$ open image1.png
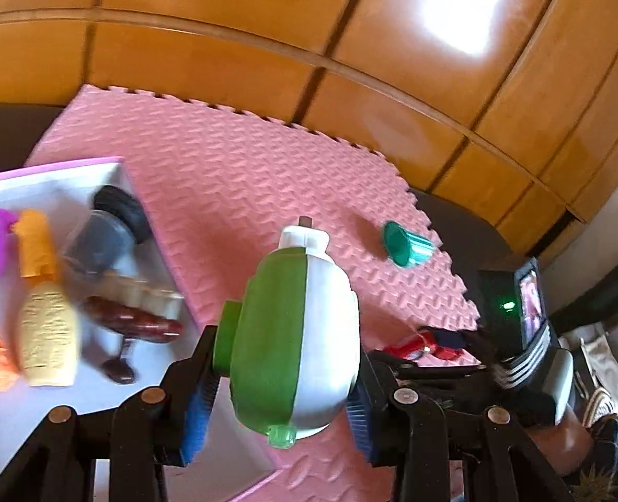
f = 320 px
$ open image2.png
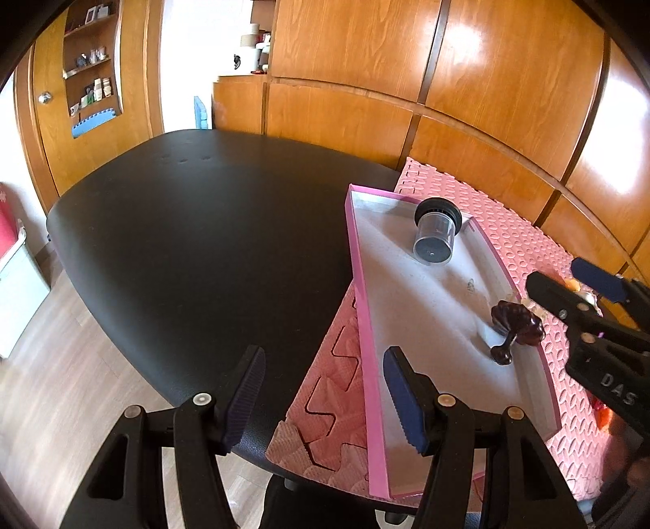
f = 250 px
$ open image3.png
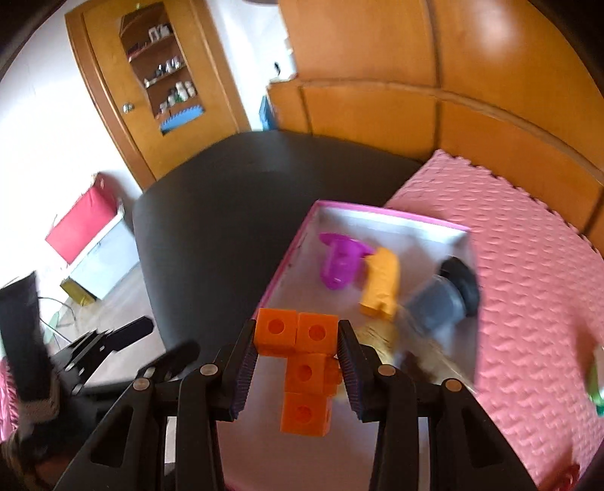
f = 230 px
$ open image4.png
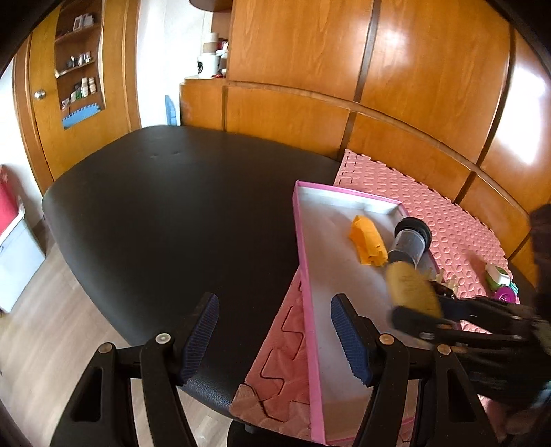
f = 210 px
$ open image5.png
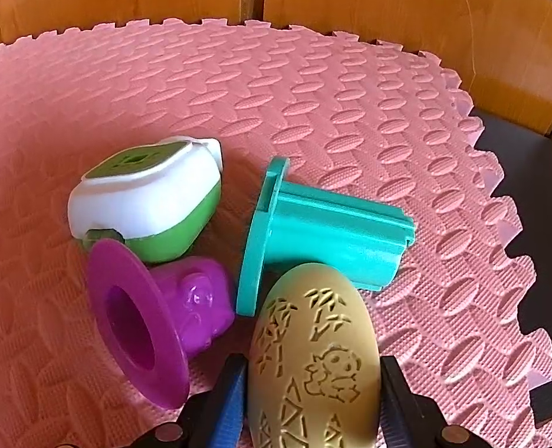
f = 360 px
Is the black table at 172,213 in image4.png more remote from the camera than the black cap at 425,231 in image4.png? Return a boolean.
True

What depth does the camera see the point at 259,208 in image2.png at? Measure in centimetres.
33.1

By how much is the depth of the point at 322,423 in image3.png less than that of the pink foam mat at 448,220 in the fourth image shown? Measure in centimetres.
27.5

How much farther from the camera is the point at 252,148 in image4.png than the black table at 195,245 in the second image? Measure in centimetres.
23.4

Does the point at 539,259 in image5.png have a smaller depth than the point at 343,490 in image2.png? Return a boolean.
False

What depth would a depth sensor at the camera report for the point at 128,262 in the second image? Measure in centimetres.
24.6

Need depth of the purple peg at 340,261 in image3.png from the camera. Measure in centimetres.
20.5

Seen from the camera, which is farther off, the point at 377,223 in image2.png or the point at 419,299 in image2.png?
point at 377,223 in image2.png

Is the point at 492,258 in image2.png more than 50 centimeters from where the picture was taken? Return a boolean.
False

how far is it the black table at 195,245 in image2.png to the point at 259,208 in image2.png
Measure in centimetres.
10.5

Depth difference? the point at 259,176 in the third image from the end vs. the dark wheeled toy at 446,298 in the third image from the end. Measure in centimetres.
34.1

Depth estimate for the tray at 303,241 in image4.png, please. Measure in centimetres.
21.1

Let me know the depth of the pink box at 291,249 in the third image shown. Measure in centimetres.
23.1

